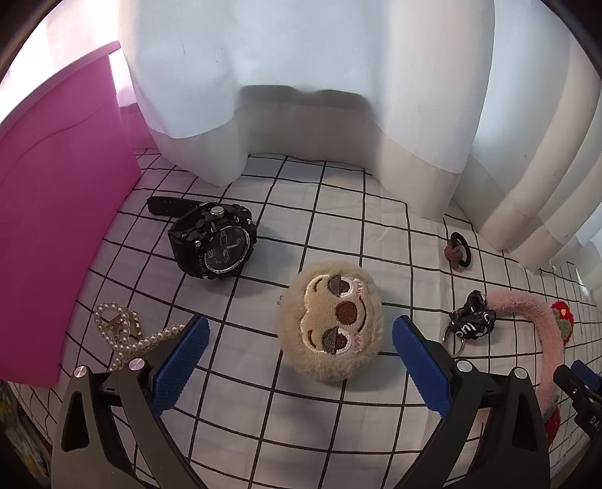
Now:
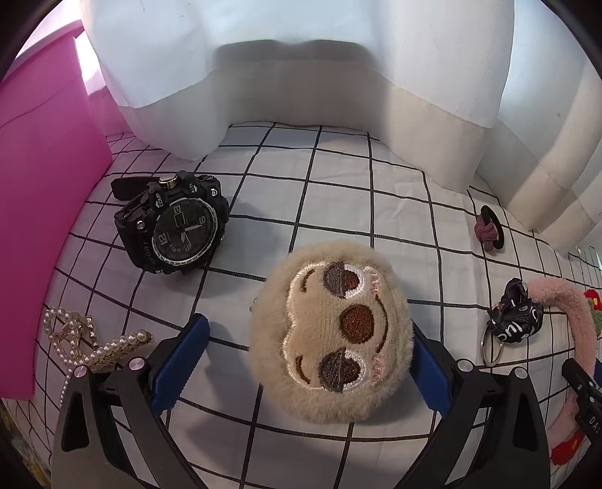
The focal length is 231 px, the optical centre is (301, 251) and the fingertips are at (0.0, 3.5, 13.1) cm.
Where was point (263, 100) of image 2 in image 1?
[279, 137]
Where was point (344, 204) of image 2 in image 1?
[341, 230]
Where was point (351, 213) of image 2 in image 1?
[346, 238]
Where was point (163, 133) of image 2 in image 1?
[195, 162]
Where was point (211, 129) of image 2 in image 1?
[236, 162]
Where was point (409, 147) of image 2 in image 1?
[395, 185]
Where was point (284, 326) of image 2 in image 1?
[302, 311]
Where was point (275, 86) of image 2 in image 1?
[289, 127]
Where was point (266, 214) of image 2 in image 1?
[282, 236]
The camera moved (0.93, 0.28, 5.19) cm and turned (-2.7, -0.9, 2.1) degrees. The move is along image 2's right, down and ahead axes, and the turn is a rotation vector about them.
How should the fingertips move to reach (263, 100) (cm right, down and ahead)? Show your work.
In image 1: (279, 137)
Lens distortion: too large to triangulate
Depth ≈ 18.7 cm
Right of the camera ≈ -3.6 cm
Down from the camera ≈ -14.6 cm
From the fingertips = (right, down, depth) − fingertips = (-3.6, -14.6, 18.7) − (0.0, 3.5, 13.1) = (-3.6, -18.1, 5.6) cm
Would the fingertips close on that exact spot? no
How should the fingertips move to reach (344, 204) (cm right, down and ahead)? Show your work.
In image 1: (341, 230)
Lens distortion: too large to triangulate
Depth ≈ 15.1 cm
Right of the camera ≈ 2.9 cm
Down from the camera ≈ -3.2 cm
From the fingertips = (right, down, depth) − fingertips = (2.9, -3.2, 15.1) − (0.0, 3.5, 13.1) = (2.9, -6.7, 2.0) cm
Would the fingertips close on that exact spot? no
